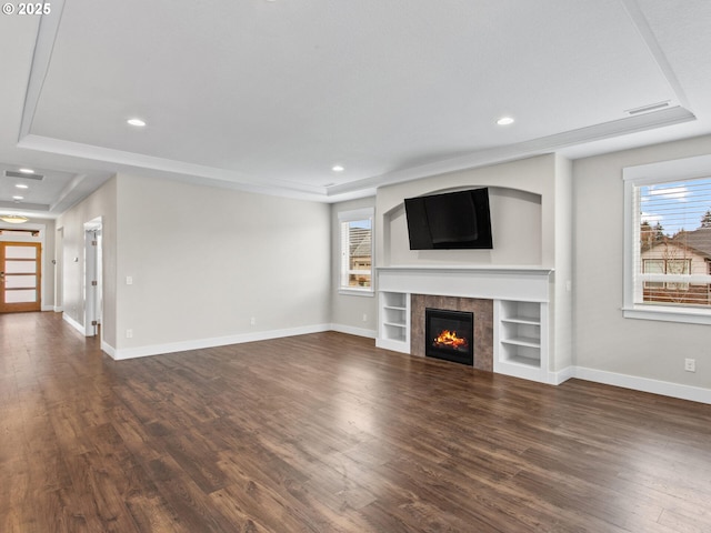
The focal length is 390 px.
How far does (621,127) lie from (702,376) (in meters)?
2.57

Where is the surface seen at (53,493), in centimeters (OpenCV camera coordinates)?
(-178, 134, 231)

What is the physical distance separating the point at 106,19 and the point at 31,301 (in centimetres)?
1238

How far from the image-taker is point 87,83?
3.05 metres

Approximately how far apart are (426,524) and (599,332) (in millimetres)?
3531

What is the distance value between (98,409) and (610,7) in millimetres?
4898

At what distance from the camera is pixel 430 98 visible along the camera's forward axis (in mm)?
3326

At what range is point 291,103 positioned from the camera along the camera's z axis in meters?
3.44

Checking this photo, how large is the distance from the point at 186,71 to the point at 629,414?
15.3 feet

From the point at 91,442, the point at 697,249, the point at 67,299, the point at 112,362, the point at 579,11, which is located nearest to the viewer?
the point at 579,11

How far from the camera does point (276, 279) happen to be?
7.26m

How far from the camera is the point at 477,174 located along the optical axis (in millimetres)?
5164

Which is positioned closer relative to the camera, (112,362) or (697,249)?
(697,249)

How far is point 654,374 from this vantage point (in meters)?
4.12

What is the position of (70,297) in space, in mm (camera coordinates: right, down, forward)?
(-6500, 697, 8953)

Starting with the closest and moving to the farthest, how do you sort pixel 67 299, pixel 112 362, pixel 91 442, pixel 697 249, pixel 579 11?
1. pixel 579 11
2. pixel 91 442
3. pixel 697 249
4. pixel 112 362
5. pixel 67 299

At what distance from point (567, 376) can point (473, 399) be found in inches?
57.8

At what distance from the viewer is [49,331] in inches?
312

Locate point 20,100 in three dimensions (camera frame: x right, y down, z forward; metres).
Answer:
(-2.69, -1.33, 3.15)

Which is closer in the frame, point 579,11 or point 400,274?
point 579,11

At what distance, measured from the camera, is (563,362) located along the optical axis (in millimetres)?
4598

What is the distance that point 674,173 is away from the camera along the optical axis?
4.01 meters
